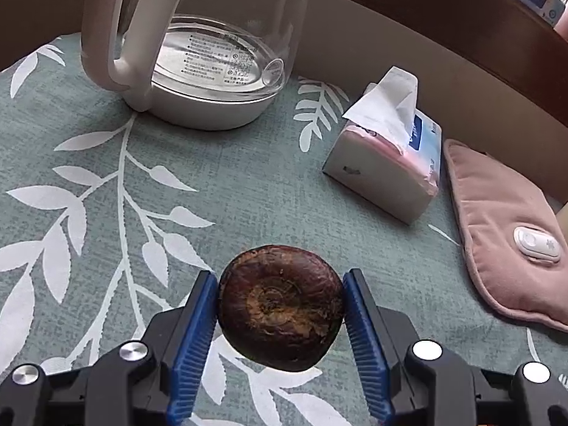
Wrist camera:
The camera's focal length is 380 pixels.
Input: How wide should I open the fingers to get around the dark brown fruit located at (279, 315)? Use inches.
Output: I'd estimate 1.6 inches.
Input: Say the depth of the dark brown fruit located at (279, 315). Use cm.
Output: I'd estimate 10.8 centimeters.
